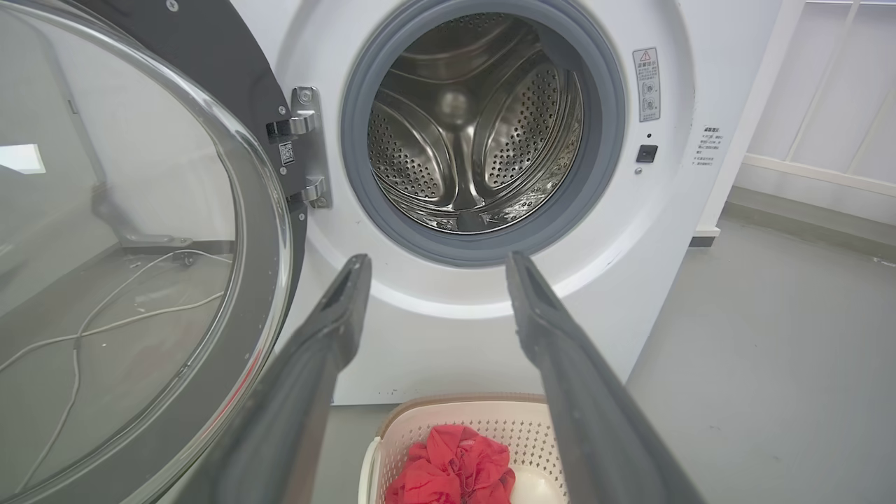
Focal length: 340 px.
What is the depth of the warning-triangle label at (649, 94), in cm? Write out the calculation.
True size ≈ 8.1 cm
Edge pixels: (644, 49), (652, 120)
Apparent size = √((652 - 644)² + (120 - 49)²) = 71 px
Distance = focal length · true size / apparent size = 340 · 8.1 / 71 = 38.8 cm
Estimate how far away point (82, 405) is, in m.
0.230
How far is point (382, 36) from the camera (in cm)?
35.8
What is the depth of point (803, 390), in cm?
69.3
